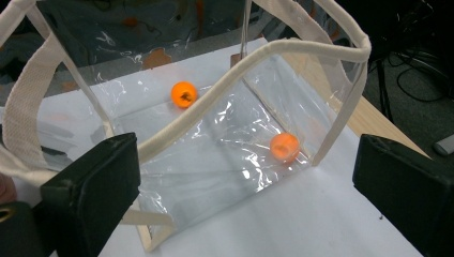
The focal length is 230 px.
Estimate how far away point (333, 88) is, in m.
0.212
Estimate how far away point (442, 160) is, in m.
1.056
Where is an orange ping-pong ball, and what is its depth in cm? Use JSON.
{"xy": [284, 144], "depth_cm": 30.3}
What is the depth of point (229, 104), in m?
0.387
